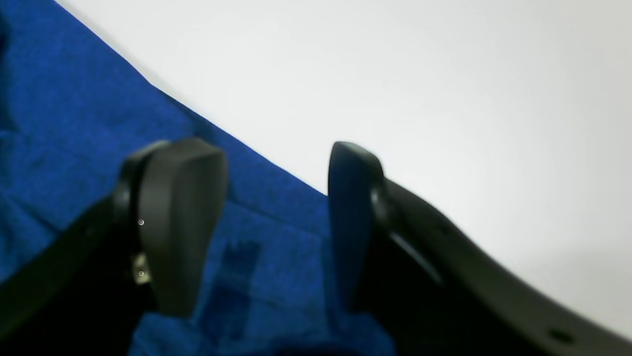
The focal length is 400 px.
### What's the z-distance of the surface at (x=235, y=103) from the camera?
9.1 inches

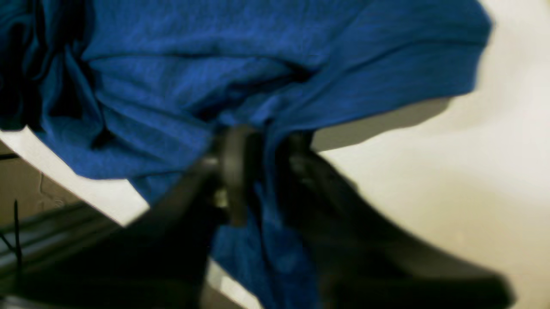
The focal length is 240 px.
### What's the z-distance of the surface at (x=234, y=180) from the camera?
3.4 inches

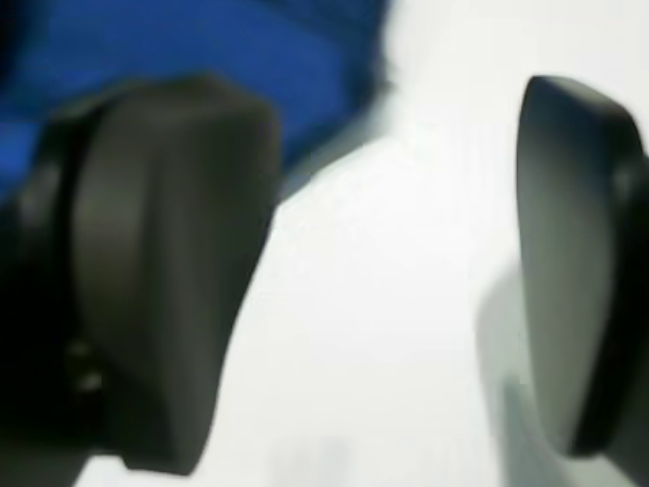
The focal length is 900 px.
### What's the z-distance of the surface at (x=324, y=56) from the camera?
8.3 inches

